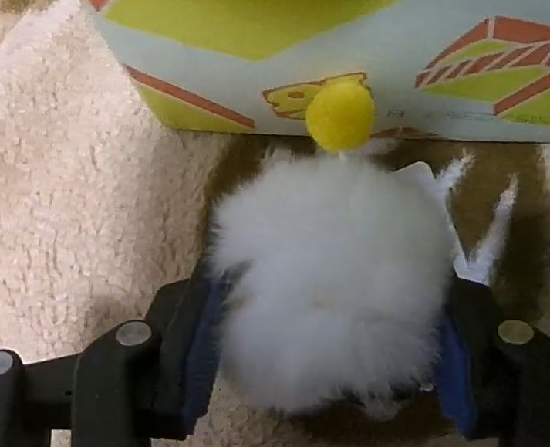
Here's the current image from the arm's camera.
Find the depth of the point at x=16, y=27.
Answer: 17 centimetres
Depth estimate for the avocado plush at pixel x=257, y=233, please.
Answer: I can't tell, because I don't see any avocado plush.
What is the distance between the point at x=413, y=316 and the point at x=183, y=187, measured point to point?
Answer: 8 centimetres
